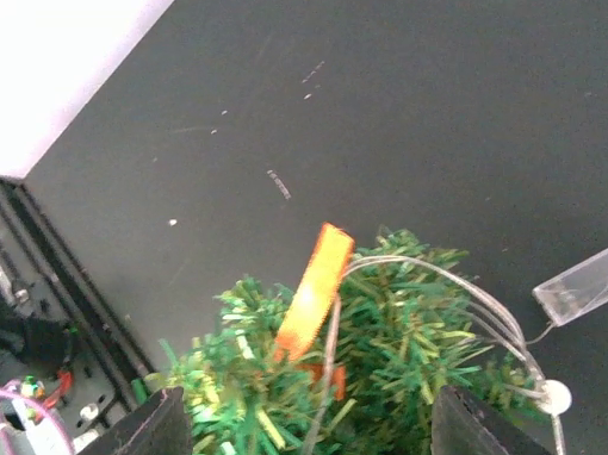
Q1. Which of the spot at [254, 113] and the spot at [306, 291] is at the greater distance from the camera?
A1. The spot at [254, 113]

Q2. If you measured from the camera, would the spot at [140, 356] or the tree seen at [398, 438] be closer?
A2. The tree seen at [398, 438]

Q3. What's the camera depth reading for the spot at [219, 74]? (Unit: inches) No need to be exact. Spell it out.
A3. Twenty-two inches

Q4. How far away does the spot at [374, 168] sit from the point where this was shot? (Unit: inches) No need to be exact. Spell it out.
A4. Eighteen inches

Q5. Does the camera see the spot at [432, 116] at a greater distance than the spot at [12, 117]?
A5. No

Q6. Could you work out the distance between the spot at [432, 116] and the tree seen at [398, 438]? (Unit: inches) No need to be exact. Spell it out.
A6. Thirteen inches

